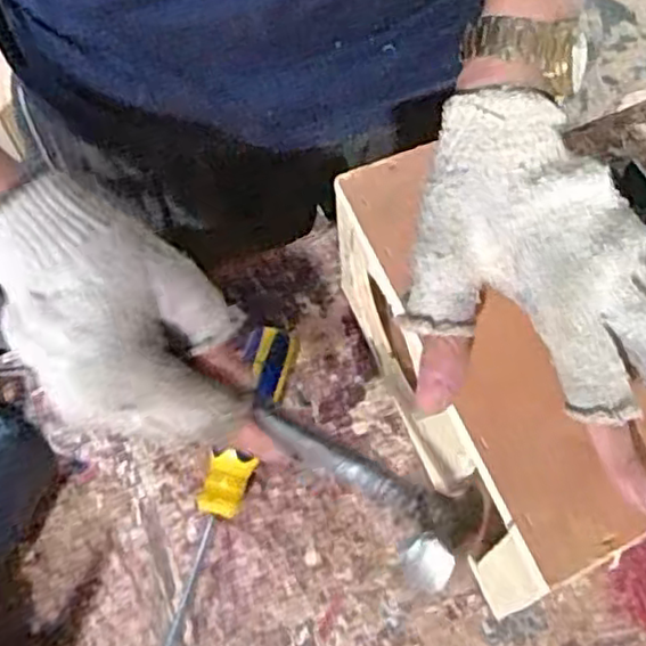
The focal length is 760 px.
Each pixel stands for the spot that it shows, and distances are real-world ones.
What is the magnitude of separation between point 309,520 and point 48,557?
135mm

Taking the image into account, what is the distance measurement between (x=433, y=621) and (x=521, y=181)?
0.233 m

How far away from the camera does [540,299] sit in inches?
12.03

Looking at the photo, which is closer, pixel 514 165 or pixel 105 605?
pixel 514 165

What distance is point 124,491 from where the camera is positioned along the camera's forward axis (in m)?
0.457

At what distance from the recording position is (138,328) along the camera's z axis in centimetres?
36.5

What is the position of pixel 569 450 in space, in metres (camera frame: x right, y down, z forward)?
(0.102, 0.051, 0.319)

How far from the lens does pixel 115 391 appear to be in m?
0.361

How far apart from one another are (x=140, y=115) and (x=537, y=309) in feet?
0.916

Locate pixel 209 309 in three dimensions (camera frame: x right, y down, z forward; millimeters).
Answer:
(-54, -10, 390)

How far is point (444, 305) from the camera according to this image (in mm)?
318

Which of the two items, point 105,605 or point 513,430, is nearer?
point 513,430

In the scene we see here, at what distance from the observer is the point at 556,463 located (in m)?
0.318

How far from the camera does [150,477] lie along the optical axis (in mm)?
460

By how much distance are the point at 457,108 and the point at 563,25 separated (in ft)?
0.198

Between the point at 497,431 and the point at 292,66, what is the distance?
8.68 inches

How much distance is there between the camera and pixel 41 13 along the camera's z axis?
41.2 centimetres

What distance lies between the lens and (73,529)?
17.82 inches

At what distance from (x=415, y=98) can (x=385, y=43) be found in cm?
7.4

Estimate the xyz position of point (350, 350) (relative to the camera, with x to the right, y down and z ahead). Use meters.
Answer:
(0.019, 0.014, 0.476)
